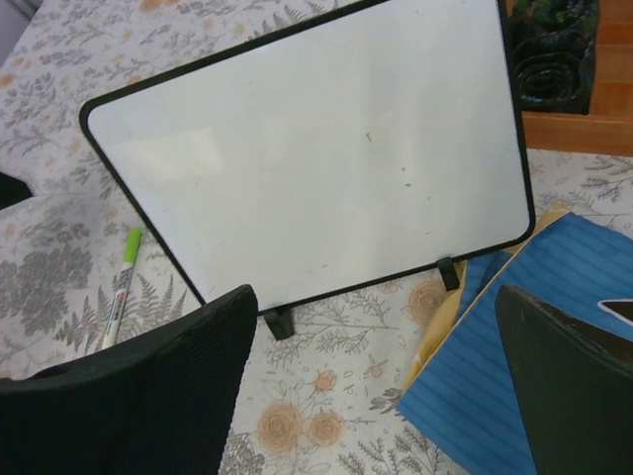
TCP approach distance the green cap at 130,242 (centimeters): 22.1
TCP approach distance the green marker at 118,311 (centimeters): 14.7
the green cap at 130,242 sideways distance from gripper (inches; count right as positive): -10.9
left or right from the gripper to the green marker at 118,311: left
